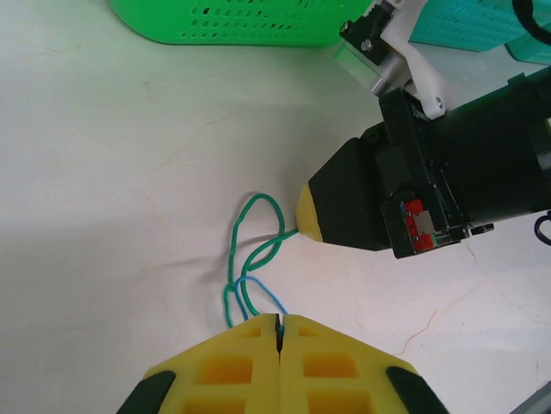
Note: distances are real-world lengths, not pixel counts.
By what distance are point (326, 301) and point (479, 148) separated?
12.8 centimetres

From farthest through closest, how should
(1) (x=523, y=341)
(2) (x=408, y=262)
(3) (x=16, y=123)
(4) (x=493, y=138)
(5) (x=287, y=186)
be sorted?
(1) (x=523, y=341)
(2) (x=408, y=262)
(5) (x=287, y=186)
(3) (x=16, y=123)
(4) (x=493, y=138)

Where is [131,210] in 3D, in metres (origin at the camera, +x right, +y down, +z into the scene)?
(-0.079, 0.002, 0.184)

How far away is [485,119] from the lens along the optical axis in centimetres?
13.5

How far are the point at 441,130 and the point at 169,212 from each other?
14.5 cm

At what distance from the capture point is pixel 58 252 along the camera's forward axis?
16.2 cm

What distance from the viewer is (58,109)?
185 mm

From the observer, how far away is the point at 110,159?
188 mm

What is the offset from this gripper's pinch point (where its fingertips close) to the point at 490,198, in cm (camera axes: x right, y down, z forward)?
(8.5, -3.8, 4.3)

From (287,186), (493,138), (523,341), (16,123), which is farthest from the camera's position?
(523,341)

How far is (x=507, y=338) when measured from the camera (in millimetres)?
281

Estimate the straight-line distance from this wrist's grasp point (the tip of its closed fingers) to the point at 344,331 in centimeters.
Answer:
13.7

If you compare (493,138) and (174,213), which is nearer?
(493,138)

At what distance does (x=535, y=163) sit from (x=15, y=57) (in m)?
0.256

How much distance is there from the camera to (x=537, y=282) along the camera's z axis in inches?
12.87

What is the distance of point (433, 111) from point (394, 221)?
0.182 ft

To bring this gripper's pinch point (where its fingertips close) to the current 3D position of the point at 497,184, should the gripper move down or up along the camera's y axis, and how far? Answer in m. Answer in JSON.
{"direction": "up", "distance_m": 0.044}

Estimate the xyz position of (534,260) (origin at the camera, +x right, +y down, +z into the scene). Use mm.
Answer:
(261, 54, 338)

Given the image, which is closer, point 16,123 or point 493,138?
point 493,138

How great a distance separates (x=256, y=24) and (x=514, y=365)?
0.331 meters

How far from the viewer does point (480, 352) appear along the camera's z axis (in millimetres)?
262

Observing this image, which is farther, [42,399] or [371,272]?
[371,272]

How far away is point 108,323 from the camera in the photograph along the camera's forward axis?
6.34 inches

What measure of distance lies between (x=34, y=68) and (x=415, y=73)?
0.667 ft

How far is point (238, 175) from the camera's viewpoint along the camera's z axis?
221mm

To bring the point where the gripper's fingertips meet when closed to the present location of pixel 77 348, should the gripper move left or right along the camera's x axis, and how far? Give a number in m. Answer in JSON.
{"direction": "left", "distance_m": 0.092}

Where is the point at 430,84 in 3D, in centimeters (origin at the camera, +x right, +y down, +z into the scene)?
(7.1, -5.6, 15.5)
